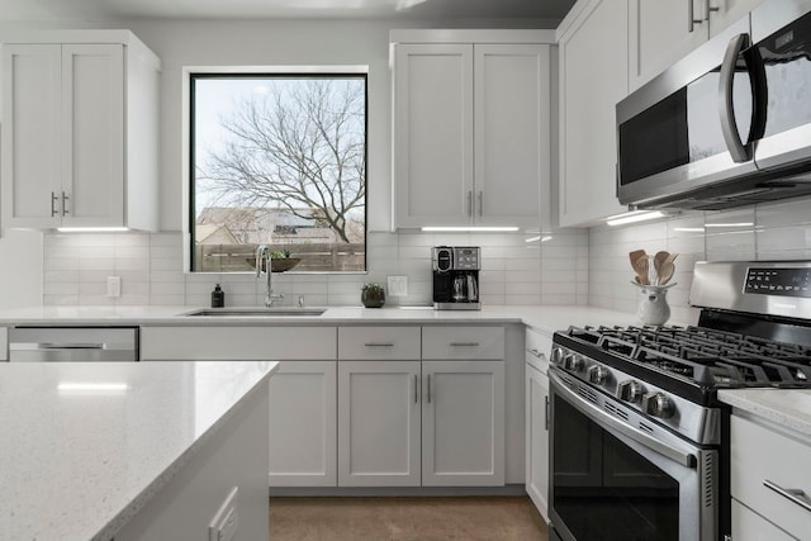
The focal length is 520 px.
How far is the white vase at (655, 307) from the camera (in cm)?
196.9
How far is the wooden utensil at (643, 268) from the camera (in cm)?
207.4
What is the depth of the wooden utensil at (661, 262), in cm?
202.7
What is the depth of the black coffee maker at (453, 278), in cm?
278.9
